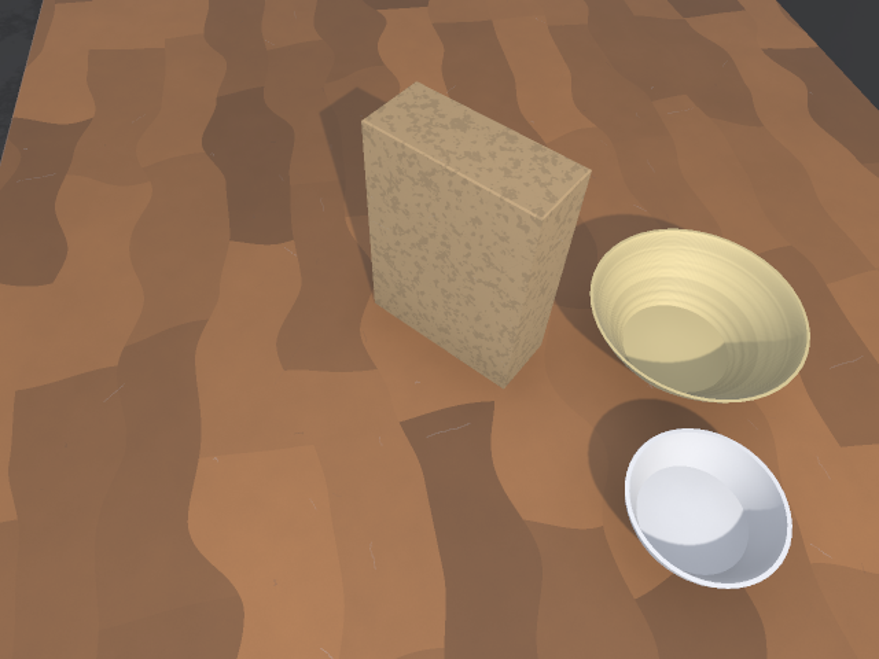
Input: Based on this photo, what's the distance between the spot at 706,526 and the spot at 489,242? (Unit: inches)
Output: 7.2
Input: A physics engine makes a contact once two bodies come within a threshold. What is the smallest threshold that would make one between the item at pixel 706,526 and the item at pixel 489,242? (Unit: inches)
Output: 3.1
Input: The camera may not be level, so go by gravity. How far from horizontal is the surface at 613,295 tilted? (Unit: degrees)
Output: 55
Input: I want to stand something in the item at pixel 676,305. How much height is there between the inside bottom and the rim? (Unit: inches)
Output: 1.6
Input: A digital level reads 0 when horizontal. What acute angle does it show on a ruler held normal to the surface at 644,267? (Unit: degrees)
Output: 35
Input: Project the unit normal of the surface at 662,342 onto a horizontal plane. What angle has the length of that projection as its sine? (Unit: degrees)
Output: 0
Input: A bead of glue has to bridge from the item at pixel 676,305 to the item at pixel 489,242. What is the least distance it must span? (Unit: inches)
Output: 0.8
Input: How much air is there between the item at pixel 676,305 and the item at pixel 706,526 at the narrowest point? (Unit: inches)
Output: 0.6
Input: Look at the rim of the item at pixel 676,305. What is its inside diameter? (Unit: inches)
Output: 4.6
